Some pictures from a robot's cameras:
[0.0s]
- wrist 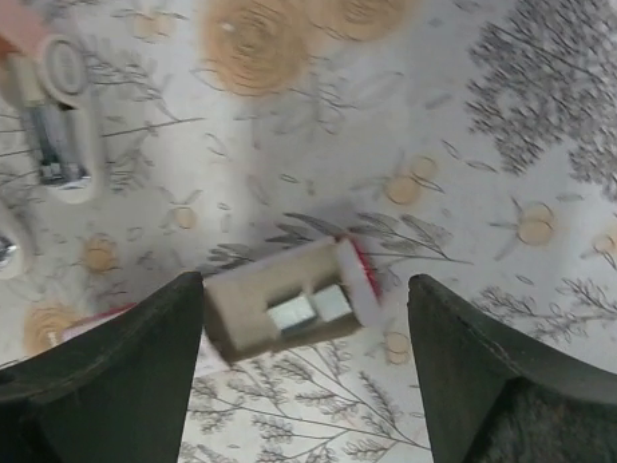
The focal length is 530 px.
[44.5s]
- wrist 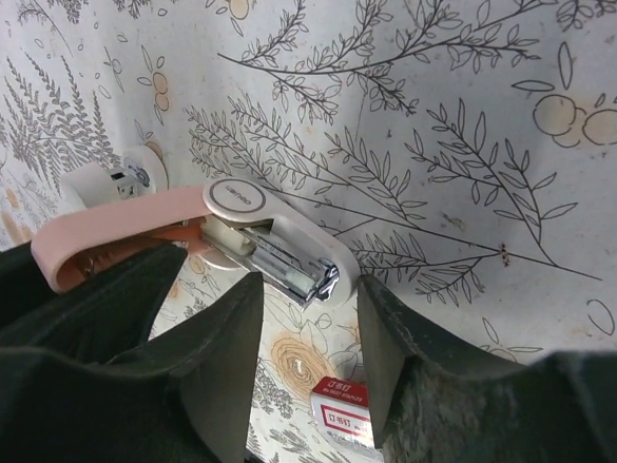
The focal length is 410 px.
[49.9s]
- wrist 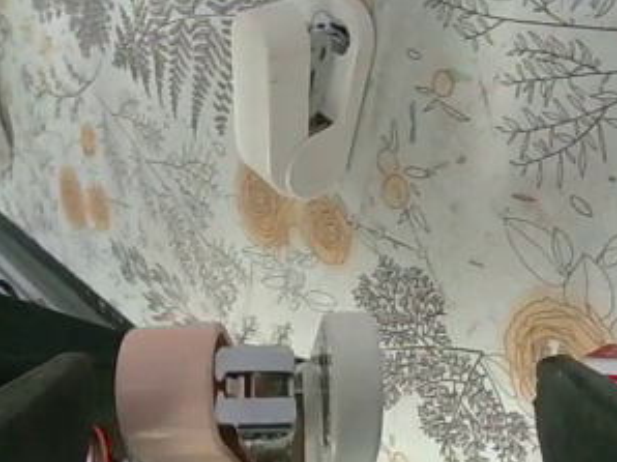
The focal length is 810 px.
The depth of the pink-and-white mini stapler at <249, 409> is 5.0 inches.
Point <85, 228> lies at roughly 19.6 inches from the camera.
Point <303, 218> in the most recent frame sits 12.3 inches from the camera.
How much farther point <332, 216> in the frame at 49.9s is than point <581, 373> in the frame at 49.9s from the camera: 6.7 inches.
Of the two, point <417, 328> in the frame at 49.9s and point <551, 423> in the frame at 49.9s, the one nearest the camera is point <551, 423> in the frame at 49.9s.
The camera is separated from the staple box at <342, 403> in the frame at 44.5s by 6.3 inches.
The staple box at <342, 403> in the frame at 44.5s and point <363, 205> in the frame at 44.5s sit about 3.1 inches from each other.
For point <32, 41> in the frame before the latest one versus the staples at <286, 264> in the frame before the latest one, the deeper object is point <32, 41> in the frame before the latest one.
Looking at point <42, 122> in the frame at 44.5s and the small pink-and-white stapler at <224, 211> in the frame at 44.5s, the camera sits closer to the small pink-and-white stapler at <224, 211> in the frame at 44.5s.
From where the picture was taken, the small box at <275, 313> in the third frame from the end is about 8.2 inches away.
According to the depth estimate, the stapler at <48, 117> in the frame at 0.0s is 7.9 inches from the camera.
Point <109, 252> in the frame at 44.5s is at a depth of 5.3 inches.
